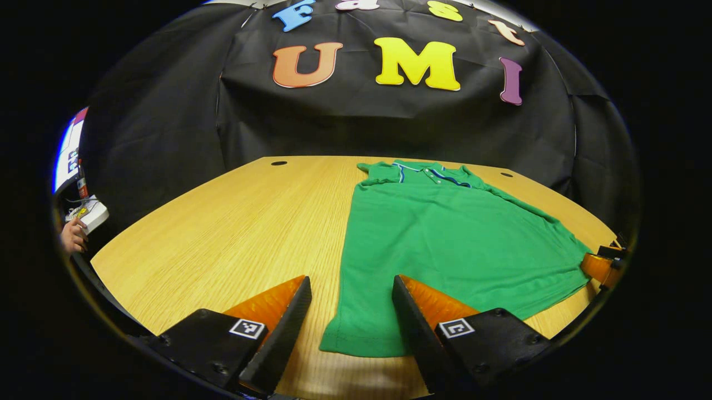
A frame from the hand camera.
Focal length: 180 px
Q1. Find which of the surface at (223, 200) and the wooden table at pixel (239, 222) lies farther from the camera.
A1. surface at (223, 200)

Q2. Which is nearer to us in this shot, the surface at (262, 275) or the green polo shirt at pixel (450, 233)?
A2. surface at (262, 275)

Q3. For this image, determine the depth of the surface at (285, 210). Answer in inches. Round it. Leave out the unit.
A3. 9

Q4. Which is at a greater distance from the camera, the surface at (295, 233) or the surface at (362, 104)?
A4. surface at (362, 104)

